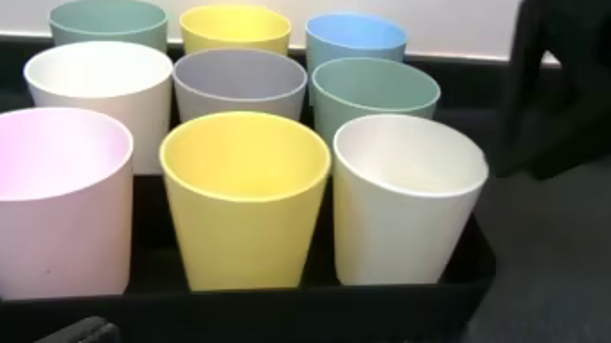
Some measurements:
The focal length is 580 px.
[INFO] black tray position in the image: x=194, y=316
[INFO] the spot at x=92, y=202 range from camera (cm): 25
